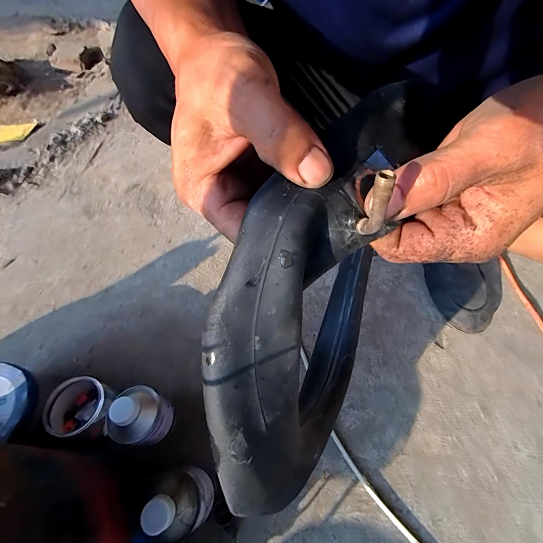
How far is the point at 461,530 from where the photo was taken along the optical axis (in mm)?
364

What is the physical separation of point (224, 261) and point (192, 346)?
17.9 cm

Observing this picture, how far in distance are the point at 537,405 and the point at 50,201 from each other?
99.9cm

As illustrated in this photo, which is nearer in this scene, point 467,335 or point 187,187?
point 187,187

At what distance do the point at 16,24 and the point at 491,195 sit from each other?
1921mm

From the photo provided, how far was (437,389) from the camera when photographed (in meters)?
0.45

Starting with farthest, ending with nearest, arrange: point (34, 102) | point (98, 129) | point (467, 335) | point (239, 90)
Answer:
point (34, 102)
point (98, 129)
point (467, 335)
point (239, 90)

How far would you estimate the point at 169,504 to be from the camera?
0.31 meters

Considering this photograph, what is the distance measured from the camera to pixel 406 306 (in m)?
0.52

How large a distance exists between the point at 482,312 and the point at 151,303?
57.8 centimetres

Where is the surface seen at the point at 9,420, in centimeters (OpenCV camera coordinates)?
(-31.4, 17.9, 37.0)

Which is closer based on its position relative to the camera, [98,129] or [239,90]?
[239,90]

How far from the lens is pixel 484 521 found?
37.0 cm

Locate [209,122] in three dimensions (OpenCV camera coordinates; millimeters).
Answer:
(-31, -74, 147)

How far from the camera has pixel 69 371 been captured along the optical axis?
1.600ft

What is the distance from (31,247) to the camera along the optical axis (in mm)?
619

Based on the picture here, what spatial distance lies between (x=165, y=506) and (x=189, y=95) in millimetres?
368

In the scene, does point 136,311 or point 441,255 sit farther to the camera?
point 136,311

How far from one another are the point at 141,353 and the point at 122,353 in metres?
0.03

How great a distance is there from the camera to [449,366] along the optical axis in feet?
1.55

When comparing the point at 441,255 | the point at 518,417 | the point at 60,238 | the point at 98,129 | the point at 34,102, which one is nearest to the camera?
the point at 441,255

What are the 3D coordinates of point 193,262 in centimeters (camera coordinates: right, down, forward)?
(-15.5, -1.8, 59.8)

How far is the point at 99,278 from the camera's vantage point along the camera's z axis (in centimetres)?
57.8
